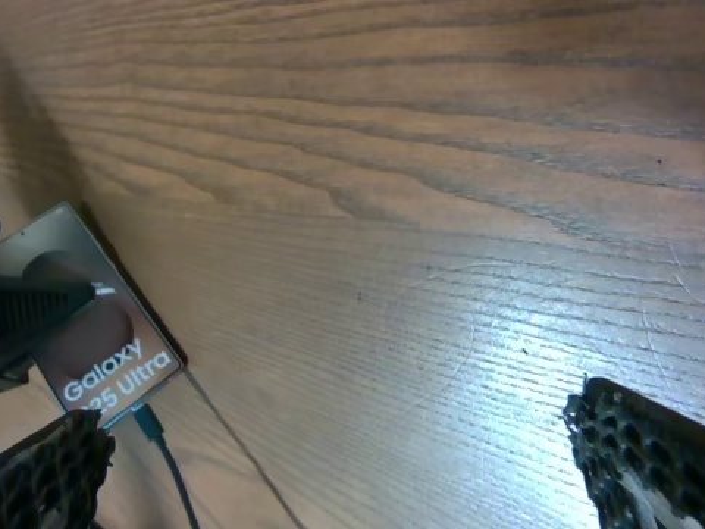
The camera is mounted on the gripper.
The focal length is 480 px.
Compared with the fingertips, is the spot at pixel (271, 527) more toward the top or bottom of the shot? Bottom.
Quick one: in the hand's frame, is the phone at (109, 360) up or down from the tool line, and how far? Down: 12.2 cm.
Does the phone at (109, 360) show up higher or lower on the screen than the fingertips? Higher.
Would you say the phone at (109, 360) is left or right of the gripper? Left.
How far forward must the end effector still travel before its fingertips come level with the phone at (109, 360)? 19.1 cm.
